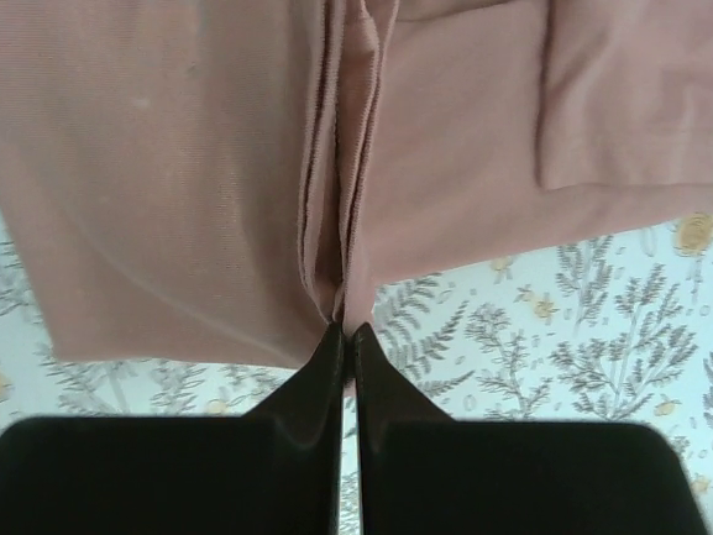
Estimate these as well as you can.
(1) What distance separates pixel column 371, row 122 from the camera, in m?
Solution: 0.151 m.
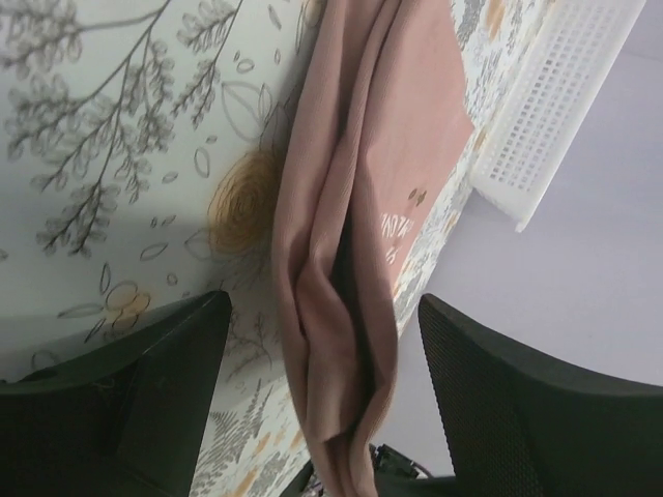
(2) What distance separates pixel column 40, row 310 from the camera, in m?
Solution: 0.089 m.
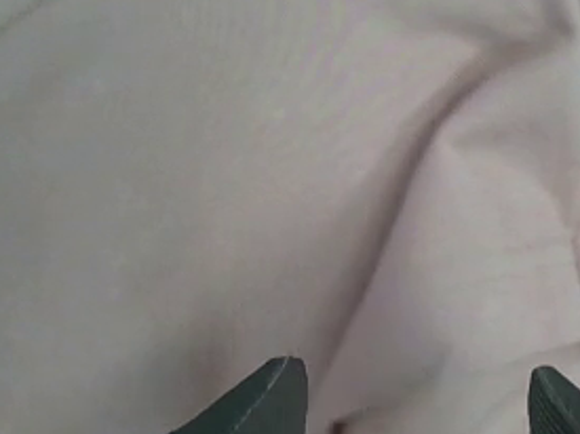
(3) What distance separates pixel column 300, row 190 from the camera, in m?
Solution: 0.194 m.
